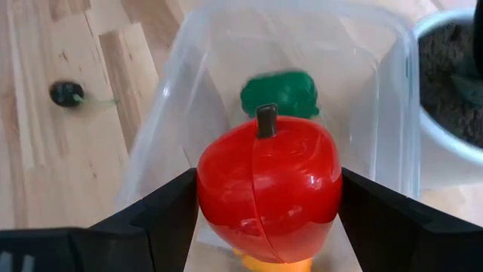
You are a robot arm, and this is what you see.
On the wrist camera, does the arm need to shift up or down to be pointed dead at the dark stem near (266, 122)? up
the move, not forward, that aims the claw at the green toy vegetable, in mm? 12 millimeters right / 25 millimeters up
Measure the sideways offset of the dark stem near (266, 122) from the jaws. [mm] 3 millimeters left
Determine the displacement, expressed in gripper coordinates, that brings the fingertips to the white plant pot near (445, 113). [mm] 91 millimeters right / 23 millimeters up / 25 millimeters forward
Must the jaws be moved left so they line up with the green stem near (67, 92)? yes
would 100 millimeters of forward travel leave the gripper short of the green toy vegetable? no
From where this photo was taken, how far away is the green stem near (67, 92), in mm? ~206 millimeters
